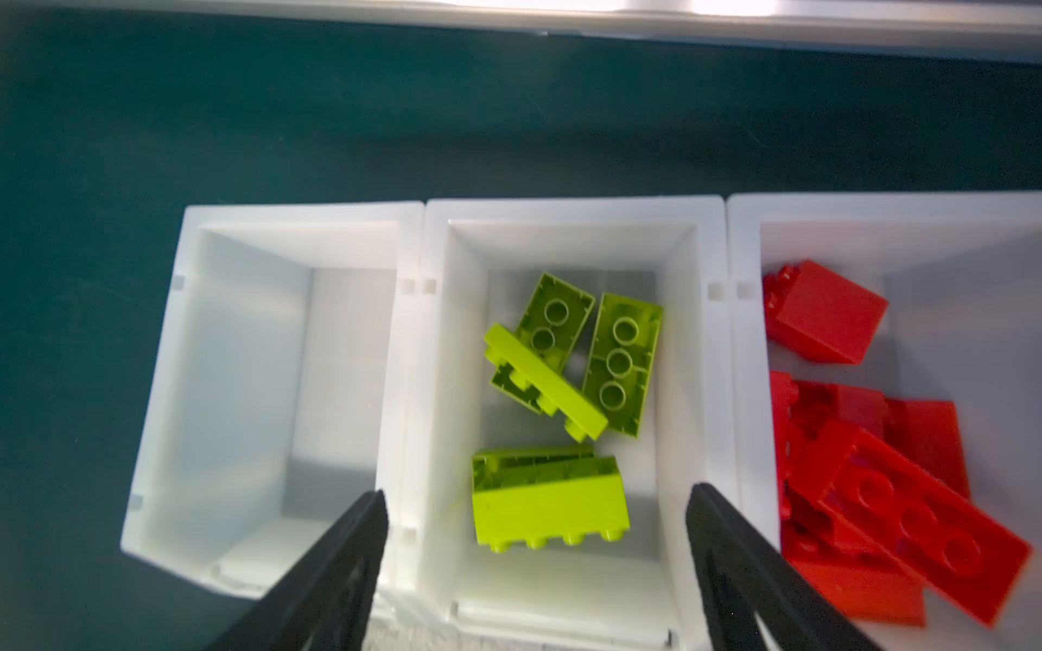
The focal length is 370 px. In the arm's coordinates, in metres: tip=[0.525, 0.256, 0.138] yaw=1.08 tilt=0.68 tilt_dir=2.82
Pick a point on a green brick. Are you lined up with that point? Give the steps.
Green brick: pixel (537, 503)
Going straight down, the gripper lands at: (551, 472)
Gap right in the image ≈ -0.006 m
Gap up in the image ≈ -0.011 m
Image right, in the arm's axes = (cos(yaw), sin(yaw)) = (cos(1.08), sin(1.08)) = (0.471, 0.882)
Image up, in the arm's axes = (-sin(yaw), cos(yaw)) = (-0.882, 0.471)
Move = gap right · image right + gap up · image up = -0.006 · (0.471, 0.882) + (-0.011) · (-0.882, 0.471) = (0.007, -0.010) m
New position = tip + move = (0.525, 0.256) + (0.007, -0.010) = (0.532, 0.246) m
Distance to move = √(0.007² + (-0.010)²) = 0.012 m
Lined up (within 0.02 m)? 0.012 < 0.02, so yes
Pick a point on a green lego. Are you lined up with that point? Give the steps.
Green lego: pixel (620, 360)
Going straight down, the gripper lands at: (551, 472)
Gap right in the image ≈ 0.034 m
Gap up in the image ≈ 0.047 m
Image right, in the arm's axes = (cos(yaw), sin(yaw)) = (cos(1.08), sin(1.08)) = (0.471, 0.882)
Image up, in the arm's axes = (-sin(yaw), cos(yaw)) = (-0.882, 0.471)
Move = gap right · image right + gap up · image up = 0.034 · (0.471, 0.882) + 0.047 · (-0.882, 0.471) = (-0.025, 0.052) m
New position = tip + move = (0.525, 0.256) + (-0.025, 0.052) = (0.500, 0.308) m
Distance to move = √((-0.025)² + 0.052²) = 0.058 m
Lined up (within 0.02 m)? 0.058 ≥ 0.02, so no
